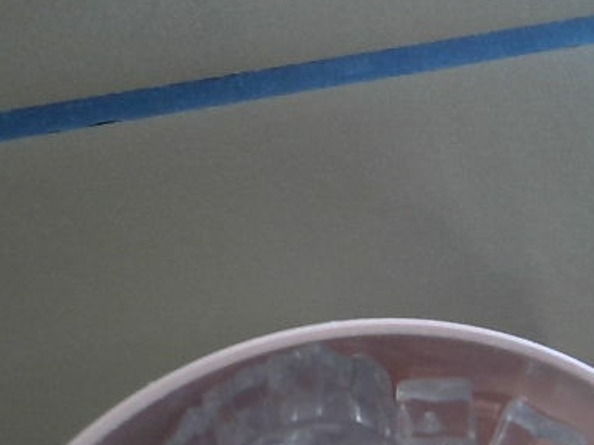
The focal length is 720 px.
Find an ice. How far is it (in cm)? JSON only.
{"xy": [434, 419], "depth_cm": 20.6}
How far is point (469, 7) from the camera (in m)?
0.263
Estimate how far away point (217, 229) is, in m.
0.253
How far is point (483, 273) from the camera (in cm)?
26.1
